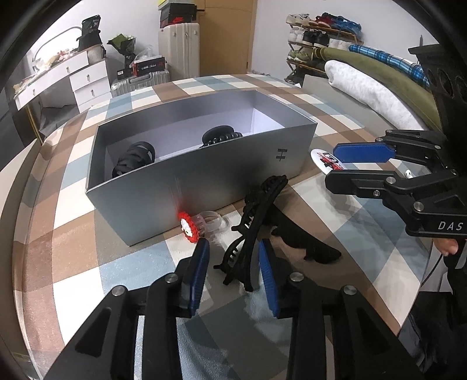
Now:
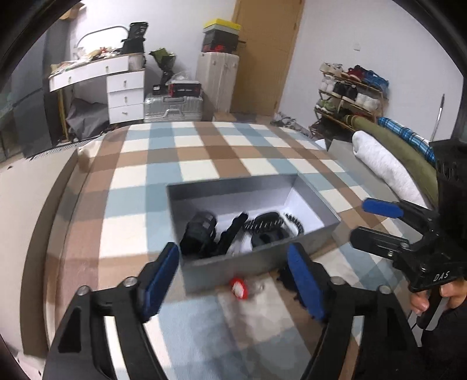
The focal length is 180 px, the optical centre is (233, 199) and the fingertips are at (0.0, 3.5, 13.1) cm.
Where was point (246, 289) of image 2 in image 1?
[199, 225]
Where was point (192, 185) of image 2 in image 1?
[127, 120]
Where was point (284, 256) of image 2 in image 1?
[243, 172]
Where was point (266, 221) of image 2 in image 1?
[217, 137]
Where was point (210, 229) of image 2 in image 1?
[144, 156]
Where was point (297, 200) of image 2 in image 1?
[263, 120]
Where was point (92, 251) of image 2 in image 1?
[48, 226]
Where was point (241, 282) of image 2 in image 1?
[189, 215]
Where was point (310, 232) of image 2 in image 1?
[269, 132]
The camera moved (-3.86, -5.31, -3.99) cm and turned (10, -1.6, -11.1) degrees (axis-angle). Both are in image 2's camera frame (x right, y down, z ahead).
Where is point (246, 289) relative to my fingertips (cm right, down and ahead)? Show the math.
Match in image 1: (199, 225)
Lens distortion: small
Without the rotation = (199, 225) rotated by (-10, 1.6, 11.1) degrees = (195, 251)
Disparity in x = 195 − 246 = -51 px
Pixels from centre = 195 − 233 = -38 px
Depth = (focal length × move right − pixels from centre × move ahead) ÷ disparity = (180 × (-3.86) − (-38) × (-3.99)) ÷ (-51) = (-694.8 − 151.62) ÷ (-51) = -846.42 ÷ (-51) = 16.6 cm
Right of the camera ≈ 1.3 cm
Down from the camera ≈ 9.1 cm
From the fingertips = (right, down, depth) − fingertips = (1.3, 9.1, 16.6) − (0.0, 3.5, 13.1) = (1.3, 5.6, 3.5) cm
Would the fingertips close on that exact spot? no
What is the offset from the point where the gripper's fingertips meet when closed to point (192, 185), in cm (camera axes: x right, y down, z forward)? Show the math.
Match in image 1: (127, 120)
Lens distortion: too large to triangulate
Estimated depth ≈ 19.3 cm
Right of the camera = (x − centre x) × depth ÷ focal length = (192 − 233) × 19.3 ÷ 180 = -4.4 cm
Down from the camera = (y − centre y) × depth ÷ focal length = (185 − 199) × 19.3 ÷ 180 = -1.5 cm
From the fingertips = (right, down, depth) − fingertips = (-4.4, -1.5, 19.3) − (0.0, 3.5, 13.1) = (-4.4, -5.0, 6.2) cm
Would the fingertips close on that exact spot? no
